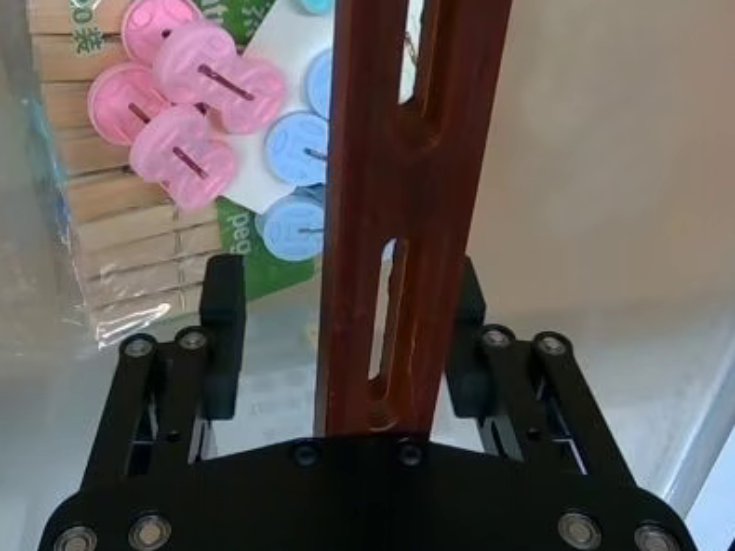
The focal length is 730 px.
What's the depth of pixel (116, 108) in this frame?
Roughly 203 mm.
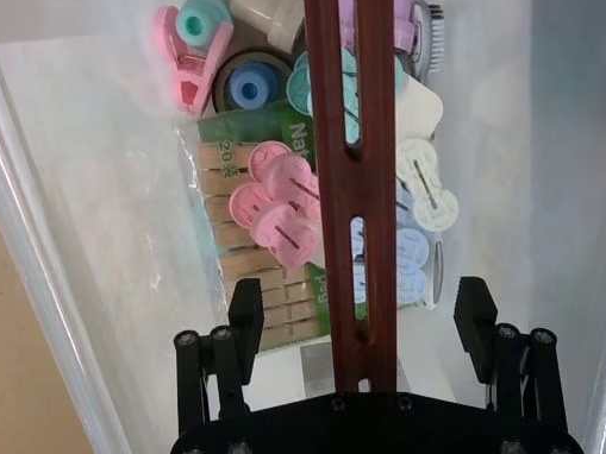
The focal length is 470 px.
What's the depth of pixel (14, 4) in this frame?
Roughly 251 mm.
